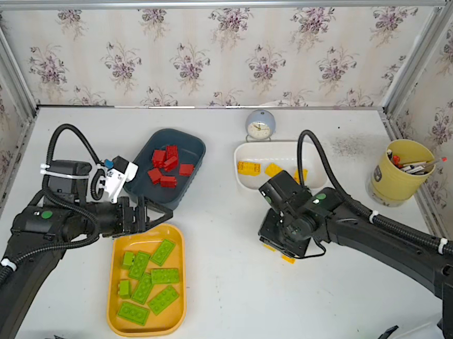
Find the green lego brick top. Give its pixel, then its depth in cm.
(158, 276), 85.8 cm
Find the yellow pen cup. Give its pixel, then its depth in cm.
(404, 165), 98.7 cm
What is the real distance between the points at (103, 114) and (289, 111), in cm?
61.9
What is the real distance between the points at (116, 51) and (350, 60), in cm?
72.1
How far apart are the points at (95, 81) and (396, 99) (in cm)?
97.7
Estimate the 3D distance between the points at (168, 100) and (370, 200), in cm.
68.0
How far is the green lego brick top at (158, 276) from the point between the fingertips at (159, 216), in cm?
18.8
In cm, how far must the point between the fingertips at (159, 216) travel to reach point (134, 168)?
10.8
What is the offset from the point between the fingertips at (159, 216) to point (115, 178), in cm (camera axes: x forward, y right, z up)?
-3.7, -7.9, 7.8
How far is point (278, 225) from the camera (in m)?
0.751
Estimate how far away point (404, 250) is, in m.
0.499
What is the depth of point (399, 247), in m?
0.507
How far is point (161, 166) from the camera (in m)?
1.065
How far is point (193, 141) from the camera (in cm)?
108.5
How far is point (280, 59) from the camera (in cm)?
117.8
